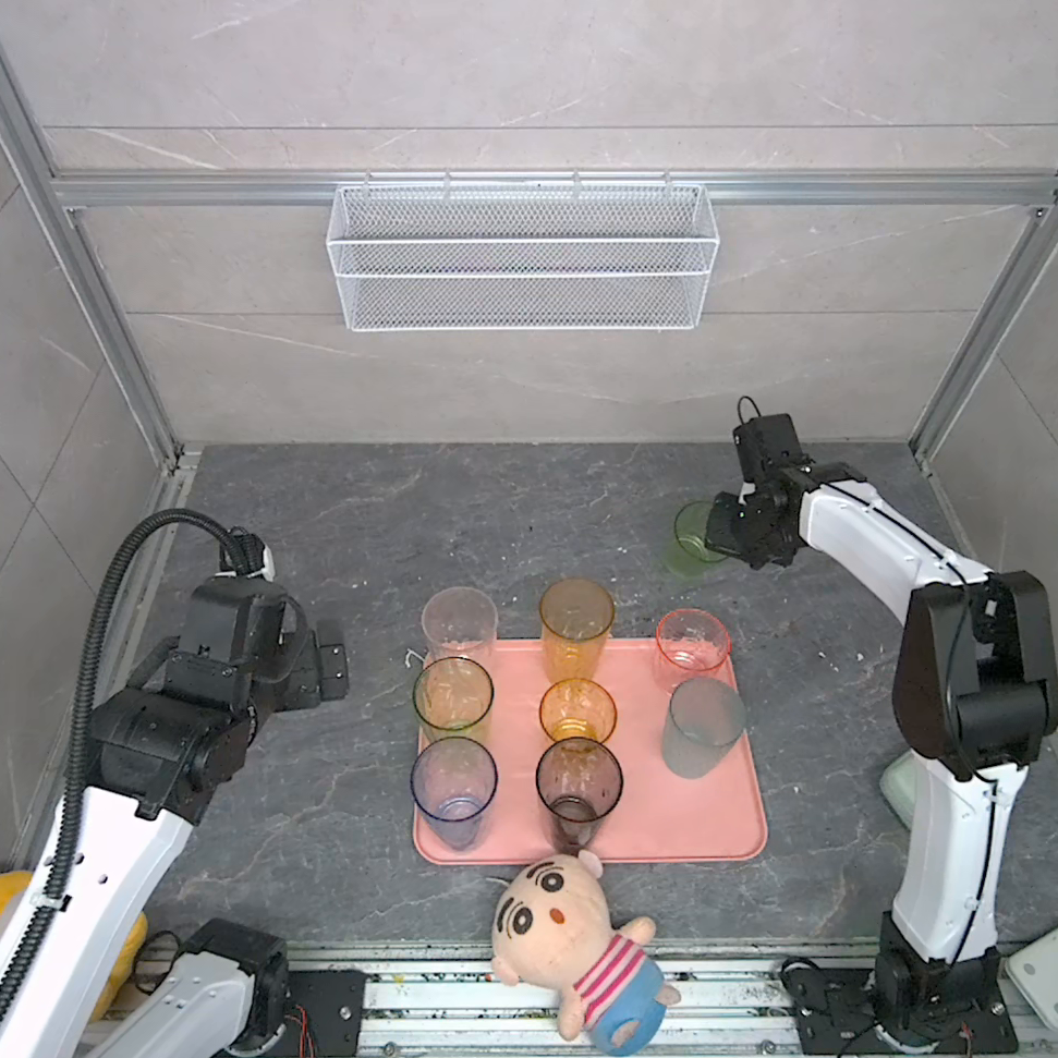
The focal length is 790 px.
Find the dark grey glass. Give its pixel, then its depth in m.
(576, 794), 0.870 m
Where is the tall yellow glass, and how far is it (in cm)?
(574, 635), 85.4 cm
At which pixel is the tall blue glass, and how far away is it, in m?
(457, 793), 0.855 m
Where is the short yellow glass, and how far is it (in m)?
(572, 706), 0.910 m
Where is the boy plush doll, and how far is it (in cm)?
(555, 910), 72.5 cm
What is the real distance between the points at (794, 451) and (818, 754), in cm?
36.2
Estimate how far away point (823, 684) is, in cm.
98.1
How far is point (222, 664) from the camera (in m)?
0.52
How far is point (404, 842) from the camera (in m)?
0.85
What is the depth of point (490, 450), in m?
1.24
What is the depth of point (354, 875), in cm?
83.4
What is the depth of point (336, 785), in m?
0.89
